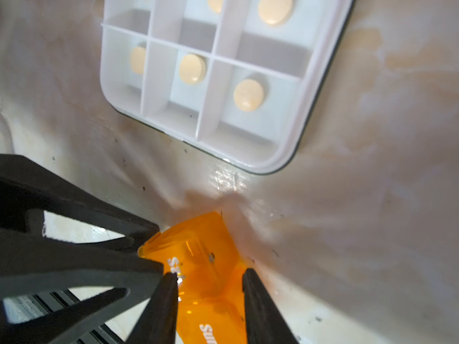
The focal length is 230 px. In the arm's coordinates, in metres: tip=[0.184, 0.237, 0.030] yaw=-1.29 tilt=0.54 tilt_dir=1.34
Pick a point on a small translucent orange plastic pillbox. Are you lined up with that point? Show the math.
Small translucent orange plastic pillbox: pixel (196, 252)
Spot straight below the gripper: (214, 285)
Gap right in the image ≈ -0.009 m
Gap up in the image ≈ 0.012 m
Image right, in the arm's axes = (cos(yaw), sin(yaw)) = (cos(-1.29), sin(-1.29)) = (0.277, -0.961)
Image up, in the arm's axes = (-sin(yaw), cos(yaw)) = (0.961, 0.277)
Move = gap right * image right + gap up * image up = -0.009 * (0.277, -0.961) + 0.012 * (0.961, 0.277) = (0.009, 0.012) m
Target = tip + move = (0.184, 0.237) + (0.009, 0.012) = (0.193, 0.249) m
Length of the move = sqrt(0.009^2 + 0.012^2) = 0.015 m
Lined up (within 0.02 m)? 0.015 < 0.02, so yes
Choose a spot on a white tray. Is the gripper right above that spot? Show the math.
White tray: pixel (283, 56)
Spot straight below the gripper: (214, 285)
Gap right in the image ≈ 0.020 m
Gap up in the image ≈ 0.086 m
Image right, in the arm's axes = (cos(yaw), sin(yaw)) = (cos(-1.29), sin(-1.29)) = (0.277, -0.961)
Image up, in the arm's axes = (-sin(yaw), cos(yaw)) = (0.961, 0.277)
Move = gap right * image right + gap up * image up = 0.020 * (0.277, -0.961) + 0.086 * (0.961, 0.277) = (0.088, 0.005) m
Target = tip + move = (0.184, 0.237) + (0.088, 0.005) = (0.272, 0.242) m
Length of the move = sqrt(0.088^2 + 0.005^2) = 0.088 m
Lined up (within 0.02 m)? 0.088 >= 0.02, so no
